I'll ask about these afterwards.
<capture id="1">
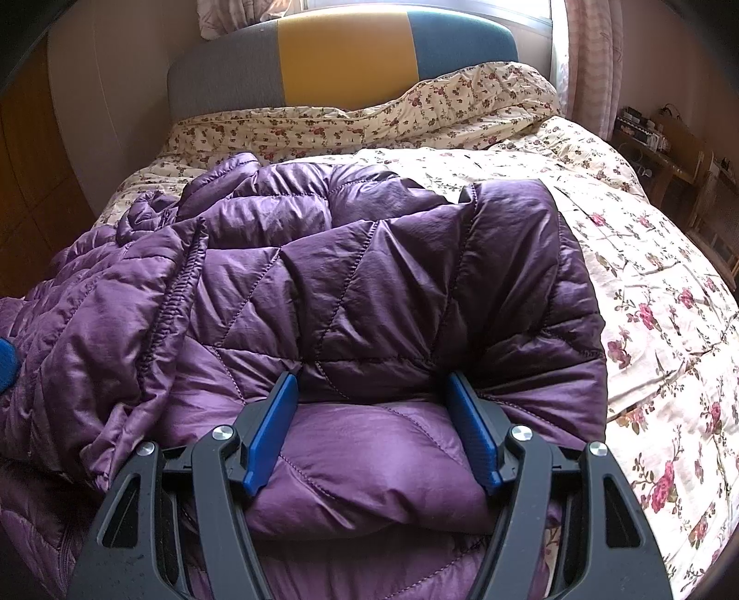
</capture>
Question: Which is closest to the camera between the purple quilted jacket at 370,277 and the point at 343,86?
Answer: purple quilted jacket at 370,277

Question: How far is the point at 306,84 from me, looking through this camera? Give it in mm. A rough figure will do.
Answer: 589

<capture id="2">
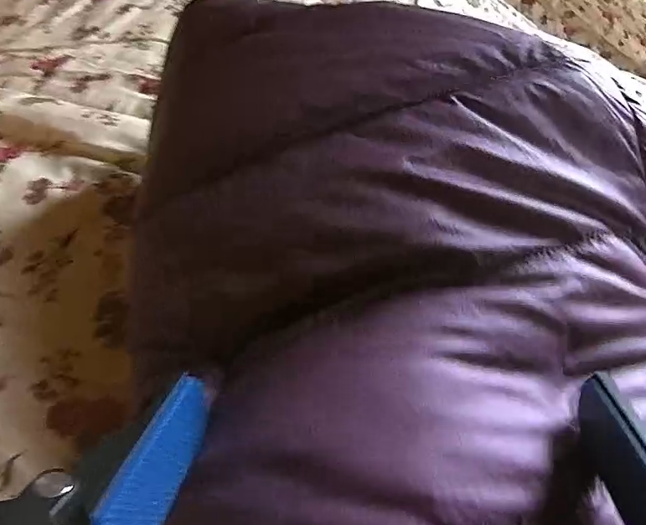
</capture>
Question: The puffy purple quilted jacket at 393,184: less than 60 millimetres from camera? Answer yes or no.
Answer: No.

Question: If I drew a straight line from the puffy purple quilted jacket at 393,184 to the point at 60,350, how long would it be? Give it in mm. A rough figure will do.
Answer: 148

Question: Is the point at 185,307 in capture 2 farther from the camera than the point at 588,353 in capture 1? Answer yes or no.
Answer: Yes.

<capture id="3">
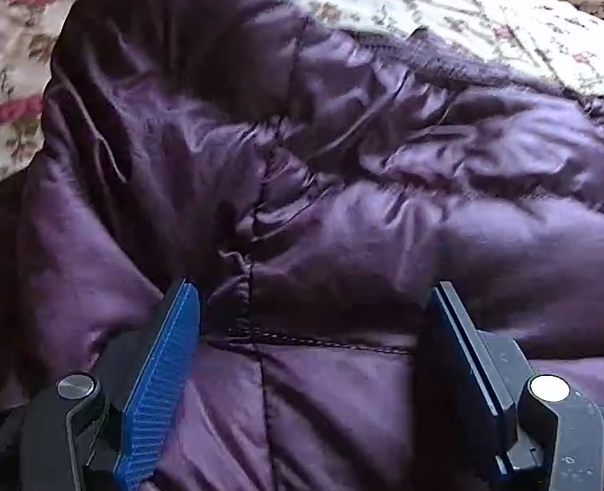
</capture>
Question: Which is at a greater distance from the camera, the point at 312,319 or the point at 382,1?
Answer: point at 382,1

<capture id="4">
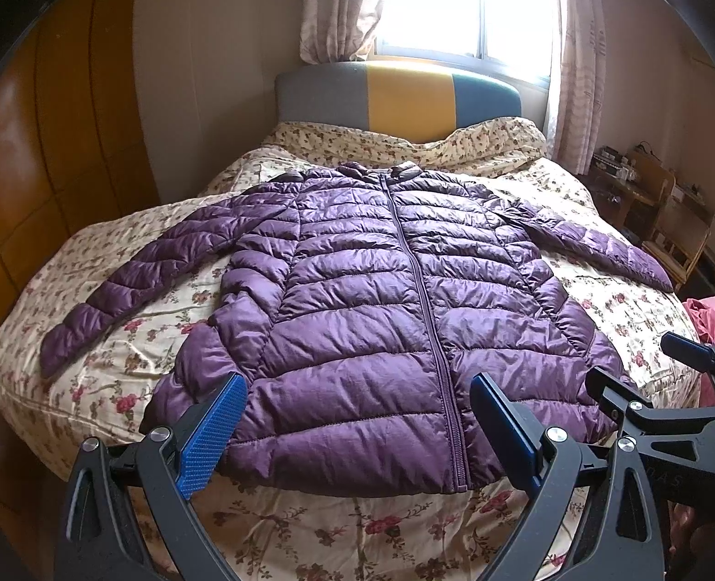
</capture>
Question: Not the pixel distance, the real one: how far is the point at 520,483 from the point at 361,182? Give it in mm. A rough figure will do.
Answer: 535

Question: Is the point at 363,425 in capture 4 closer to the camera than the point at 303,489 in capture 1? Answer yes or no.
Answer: No.

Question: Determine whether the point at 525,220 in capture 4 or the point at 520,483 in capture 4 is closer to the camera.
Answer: point at 520,483 in capture 4

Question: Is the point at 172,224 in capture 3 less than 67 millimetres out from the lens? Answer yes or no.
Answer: No.

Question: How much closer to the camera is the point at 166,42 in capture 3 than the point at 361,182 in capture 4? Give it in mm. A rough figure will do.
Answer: 381

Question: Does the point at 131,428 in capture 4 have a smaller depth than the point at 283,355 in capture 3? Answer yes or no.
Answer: No.

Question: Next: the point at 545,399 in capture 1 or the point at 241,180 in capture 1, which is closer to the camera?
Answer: point at 545,399 in capture 1

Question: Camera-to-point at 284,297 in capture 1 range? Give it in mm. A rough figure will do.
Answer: 133

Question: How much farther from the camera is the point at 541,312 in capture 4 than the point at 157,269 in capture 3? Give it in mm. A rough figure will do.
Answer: 142

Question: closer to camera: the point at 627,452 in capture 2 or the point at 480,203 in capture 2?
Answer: point at 627,452 in capture 2

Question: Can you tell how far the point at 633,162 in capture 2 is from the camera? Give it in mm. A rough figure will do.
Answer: 142

